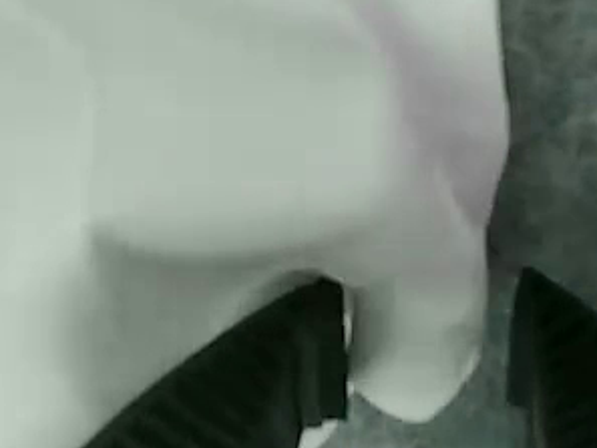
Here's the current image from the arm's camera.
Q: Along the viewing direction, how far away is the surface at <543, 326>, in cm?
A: It's roughly 14.1 centimetres from the lens.
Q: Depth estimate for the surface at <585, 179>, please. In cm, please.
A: It's about 12.2 centimetres away.
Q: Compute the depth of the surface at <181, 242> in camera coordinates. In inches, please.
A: Depth: 6.1 inches.
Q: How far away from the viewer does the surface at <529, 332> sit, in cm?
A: Maybe 14.2 centimetres.
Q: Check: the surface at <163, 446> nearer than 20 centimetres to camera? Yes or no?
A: yes
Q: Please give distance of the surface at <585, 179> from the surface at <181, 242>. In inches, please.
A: They're about 2.7 inches apart.
